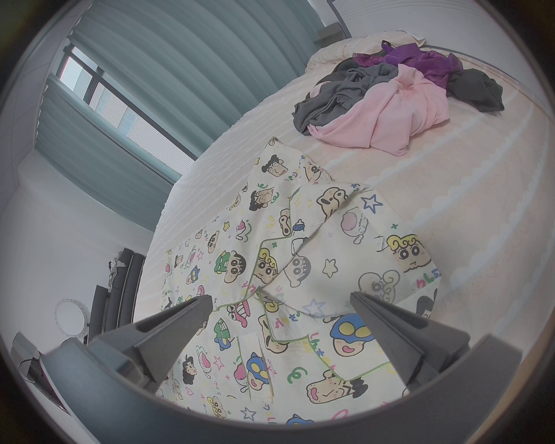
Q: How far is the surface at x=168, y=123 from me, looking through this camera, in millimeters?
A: 1099 millimeters.
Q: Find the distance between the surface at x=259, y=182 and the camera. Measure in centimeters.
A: It's roughly 29.9 centimeters from the lens.
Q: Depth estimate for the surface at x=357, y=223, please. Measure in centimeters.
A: It's about 16.8 centimeters away.
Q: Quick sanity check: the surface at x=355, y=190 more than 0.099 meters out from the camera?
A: Yes.
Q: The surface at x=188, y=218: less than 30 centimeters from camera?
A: No.
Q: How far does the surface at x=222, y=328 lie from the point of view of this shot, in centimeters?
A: 19.7 centimeters from the camera.
